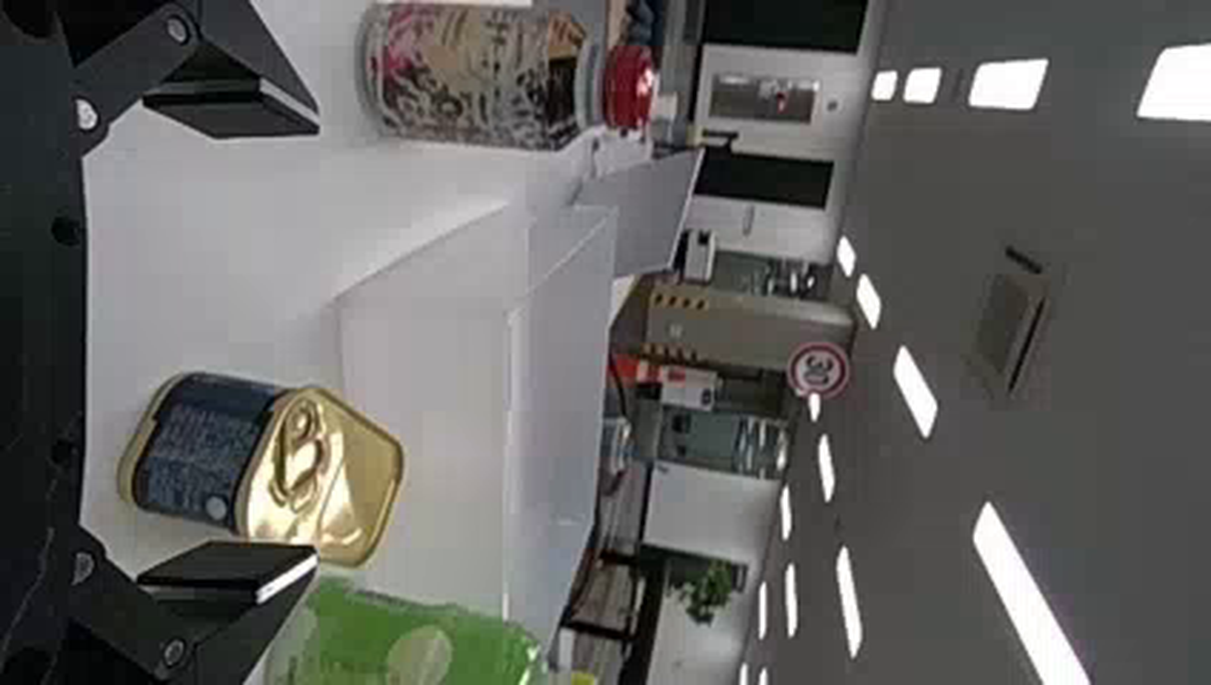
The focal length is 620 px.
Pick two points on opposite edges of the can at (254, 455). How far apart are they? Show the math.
True span ≈ 10.4 cm
Edge pixels: (141, 424), (394, 495)
Apparent span = sqrt((394 - 141)^2 + (495 - 424)^2) = 263 px
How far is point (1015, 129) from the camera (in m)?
4.23
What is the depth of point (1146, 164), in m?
2.88
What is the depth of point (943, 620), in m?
4.03
